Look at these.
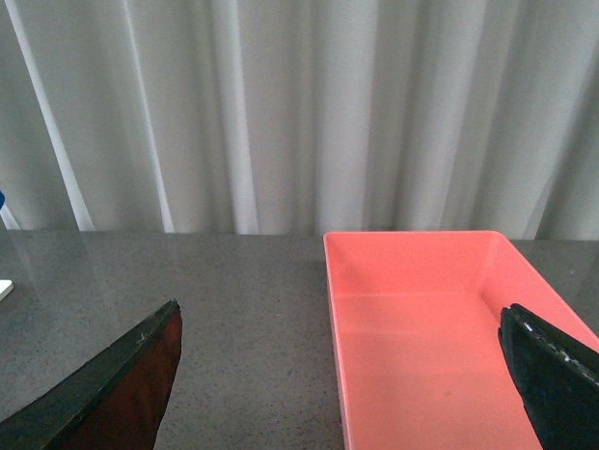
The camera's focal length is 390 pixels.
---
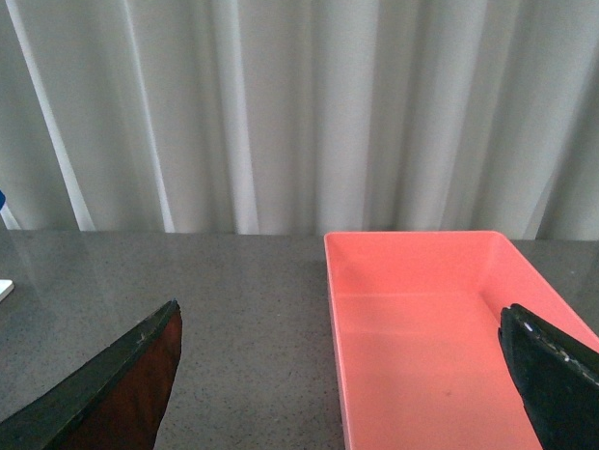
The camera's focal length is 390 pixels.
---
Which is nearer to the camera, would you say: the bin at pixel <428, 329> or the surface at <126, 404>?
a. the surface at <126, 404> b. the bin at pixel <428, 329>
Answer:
a
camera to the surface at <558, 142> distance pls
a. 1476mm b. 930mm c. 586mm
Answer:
c
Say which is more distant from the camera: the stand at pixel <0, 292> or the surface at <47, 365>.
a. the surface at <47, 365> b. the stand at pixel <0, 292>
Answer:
b
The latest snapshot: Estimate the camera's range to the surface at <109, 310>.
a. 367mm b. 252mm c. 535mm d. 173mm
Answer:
c
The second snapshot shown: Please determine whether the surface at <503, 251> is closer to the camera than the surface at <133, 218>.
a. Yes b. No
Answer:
a
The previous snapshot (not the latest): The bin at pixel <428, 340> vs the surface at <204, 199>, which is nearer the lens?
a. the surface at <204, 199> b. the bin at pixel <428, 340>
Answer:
b
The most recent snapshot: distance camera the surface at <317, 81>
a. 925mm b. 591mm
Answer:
b
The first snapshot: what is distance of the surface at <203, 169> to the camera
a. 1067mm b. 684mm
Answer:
b
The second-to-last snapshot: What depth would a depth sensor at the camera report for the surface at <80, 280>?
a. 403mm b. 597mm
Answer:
b
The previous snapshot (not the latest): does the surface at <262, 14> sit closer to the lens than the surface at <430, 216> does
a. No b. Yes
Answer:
b
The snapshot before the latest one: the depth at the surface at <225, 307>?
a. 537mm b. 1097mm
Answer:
a
